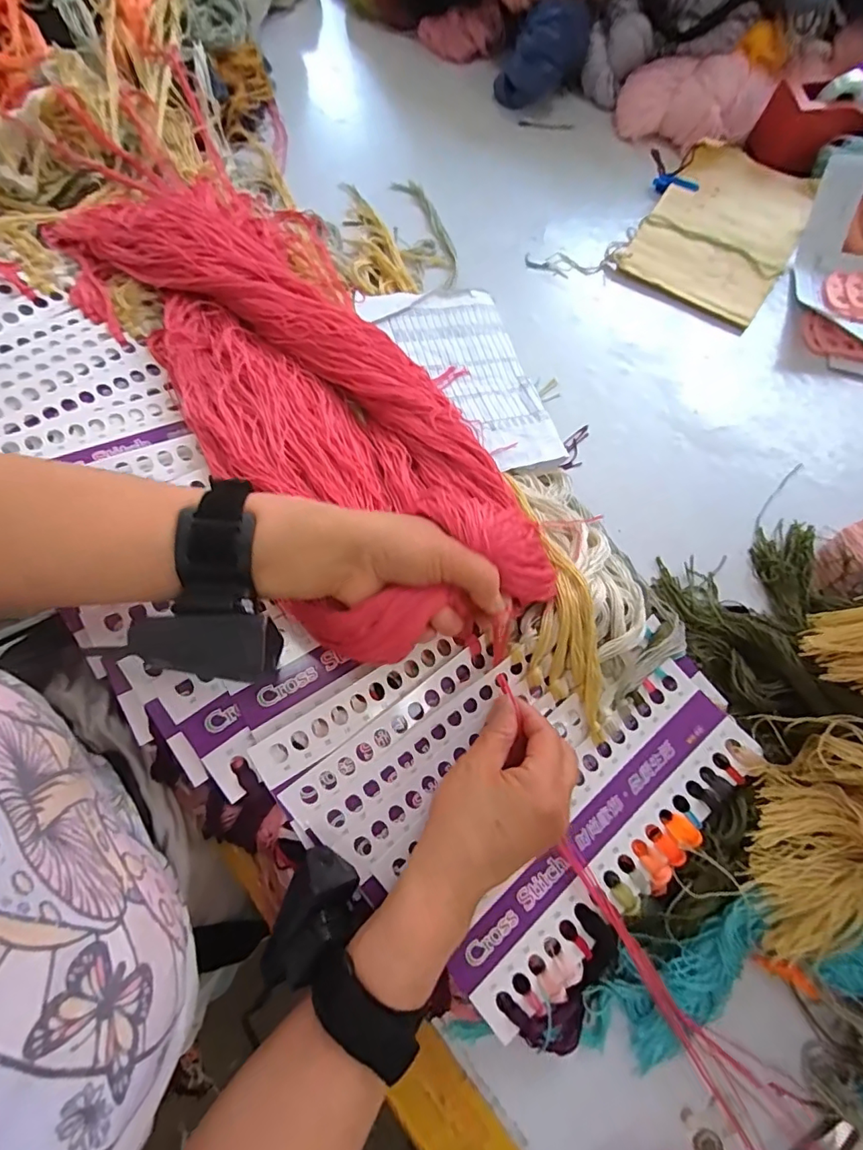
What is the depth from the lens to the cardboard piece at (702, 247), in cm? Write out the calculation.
Edge pixels: (743, 152), (675, 299)
Real size parallel to the image plane ≈ 17.1 cm
Size in pixels = √((743 − 675)² + (299 − 152)²) = 162 px
Focal length ≈ 510 px
Depth = focal length × real size ÷ size in pixels = 510 × 17.1 ÷ 162 = 53.8 cm
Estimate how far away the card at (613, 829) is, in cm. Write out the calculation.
Edge pixels: (712, 684), (492, 1029)
Real size parallel to the image plane ≈ 26.5 cm
Size in pixels = √((712 − 492)² + (1029 − 684)²) = 409 px
Depth = focal length × real size ÷ size in pixels = 510 × 26.5 ÷ 409 = 33.0 cm
